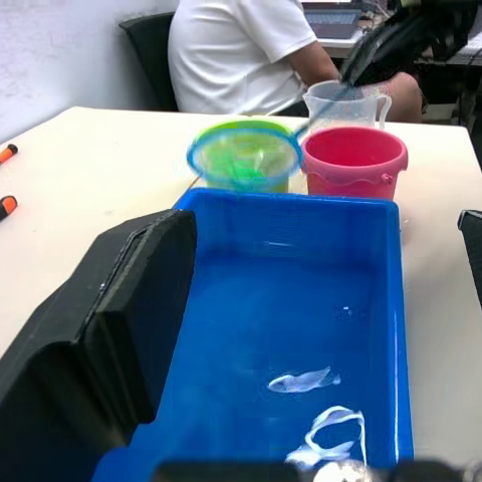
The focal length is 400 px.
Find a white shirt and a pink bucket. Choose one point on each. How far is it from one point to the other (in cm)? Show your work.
White shirt: at (228, 47), depth ≈ 94.1 cm
Pink bucket: at (353, 148), depth ≈ 44.3 cm
Difference in the image plane ≈ 42.6 cm
Depth difference = 94.1 − 44.3 = 49.8 cm
Distance = √(difference in the image plane² + depth difference²) = √(42.6² + 49.8²) = 65.5 cm
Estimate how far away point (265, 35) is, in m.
0.915
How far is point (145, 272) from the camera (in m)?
0.065
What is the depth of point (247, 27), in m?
0.916
